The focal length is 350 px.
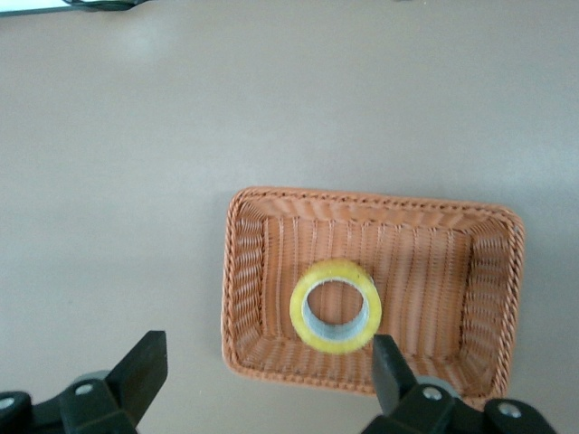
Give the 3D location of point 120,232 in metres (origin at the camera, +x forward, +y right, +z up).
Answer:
(0.524, -0.258, -0.018)

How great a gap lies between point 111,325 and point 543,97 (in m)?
0.677

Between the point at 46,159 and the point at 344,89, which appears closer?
the point at 344,89

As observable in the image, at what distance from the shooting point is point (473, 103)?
44.3cm

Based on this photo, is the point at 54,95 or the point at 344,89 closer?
the point at 344,89

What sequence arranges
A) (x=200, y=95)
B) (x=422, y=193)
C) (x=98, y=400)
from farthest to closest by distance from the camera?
(x=200, y=95) → (x=422, y=193) → (x=98, y=400)

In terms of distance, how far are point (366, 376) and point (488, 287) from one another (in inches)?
7.37

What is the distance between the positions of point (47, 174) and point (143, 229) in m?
0.178

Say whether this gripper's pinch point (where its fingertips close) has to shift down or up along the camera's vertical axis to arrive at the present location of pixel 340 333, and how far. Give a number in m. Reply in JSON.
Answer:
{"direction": "down", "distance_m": 0.083}

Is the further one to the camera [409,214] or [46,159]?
[46,159]

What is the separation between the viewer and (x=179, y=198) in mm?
507

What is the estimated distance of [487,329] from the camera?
1.386 ft

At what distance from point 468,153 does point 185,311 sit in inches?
17.67

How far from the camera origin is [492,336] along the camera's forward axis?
0.413 m

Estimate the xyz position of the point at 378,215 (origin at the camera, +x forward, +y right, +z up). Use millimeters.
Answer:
(444, 109, 7)

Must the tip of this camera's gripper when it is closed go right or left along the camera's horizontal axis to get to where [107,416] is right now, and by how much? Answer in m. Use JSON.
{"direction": "left", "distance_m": 0.038}

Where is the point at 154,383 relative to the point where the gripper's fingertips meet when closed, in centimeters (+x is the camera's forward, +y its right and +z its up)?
(-2.6, -4.5, -0.3)

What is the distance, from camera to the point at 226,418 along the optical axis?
0.523m

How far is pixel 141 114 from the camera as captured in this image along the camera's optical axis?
506 millimetres

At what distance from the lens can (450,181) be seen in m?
0.453

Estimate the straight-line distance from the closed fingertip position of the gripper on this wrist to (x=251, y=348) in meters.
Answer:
0.335

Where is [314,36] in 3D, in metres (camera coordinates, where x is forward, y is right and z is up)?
(0.464, 0.029, 0.245)

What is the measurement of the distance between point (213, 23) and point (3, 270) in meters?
0.505

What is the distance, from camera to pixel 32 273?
550 mm

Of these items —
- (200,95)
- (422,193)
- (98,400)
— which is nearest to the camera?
(98,400)

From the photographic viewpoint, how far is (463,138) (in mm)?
447

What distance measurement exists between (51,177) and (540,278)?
0.709 meters
